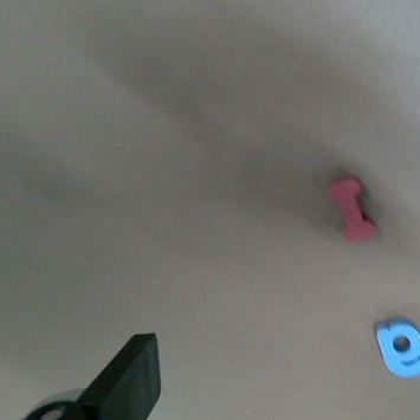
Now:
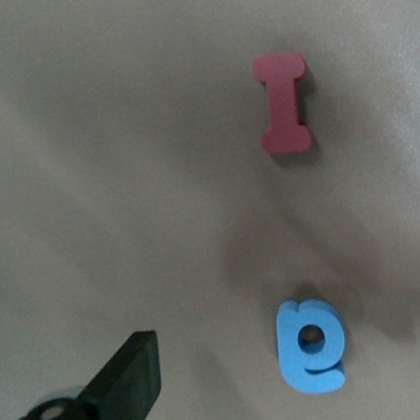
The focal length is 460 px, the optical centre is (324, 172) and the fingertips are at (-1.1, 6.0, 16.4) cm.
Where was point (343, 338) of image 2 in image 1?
out of view
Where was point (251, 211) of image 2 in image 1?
[346, 272]
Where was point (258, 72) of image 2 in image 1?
[331, 198]
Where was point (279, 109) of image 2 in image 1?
[350, 215]
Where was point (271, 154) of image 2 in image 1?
[351, 241]
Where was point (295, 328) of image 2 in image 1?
[390, 339]
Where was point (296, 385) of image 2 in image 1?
[395, 372]
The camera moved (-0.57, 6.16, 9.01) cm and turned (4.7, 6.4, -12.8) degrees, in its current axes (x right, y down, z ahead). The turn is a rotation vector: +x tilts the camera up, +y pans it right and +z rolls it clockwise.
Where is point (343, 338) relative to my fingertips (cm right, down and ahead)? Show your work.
Same point in image 1: out of view, so can't triangulate
Depth ≈ 15.9 cm
Right of the camera = (x - centre x) · depth / focal length = (343 - 324) · 15.9 / 460 = 0.7 cm
Down from the camera = (y - centre y) · depth / focal length = (338 - 172) · 15.9 / 460 = 5.7 cm
Offset = (right, down, depth) - fingertips = (0.7, 5.7, 15.9) - (-1.1, 6.0, 16.4) = (1.8, -0.3, -0.5) cm
Would the fingertips close on that exact spot? yes
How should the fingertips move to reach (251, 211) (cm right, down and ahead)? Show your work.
Same point in image 1: (346, 272)
Lens distortion: small
Without the rotation = (346, 272) rotated by (-4.7, -6.4, 12.8) degrees = (267, 309)
Disparity in y = 309 - 211 = 98 px
Pixels from centre = 309 - 172 = 137 px
Depth = (focal length · move down - pixels from centre · move ahead) / disparity = (460 · 6.16 - 137 · 9.01) / 98 = (2833.6 - 1234.37) / 98 = 1599.23 / 98 = 16.3 cm
Right of the camera = (x - centre x) · depth / focal length = (251 - 324) · 16.3 / 460 = -2.6 cm
Down from the camera = (y - centre y) · depth / focal length = (211 - 172) · 16.3 / 460 = 1.4 cm
Offset = (right, down, depth) - fingertips = (-2.6, 1.4, 16.3) - (-1.1, 6.0, 16.4) = (-1.5, -4.6, -0.1) cm
Would the fingertips close on that exact spot? no
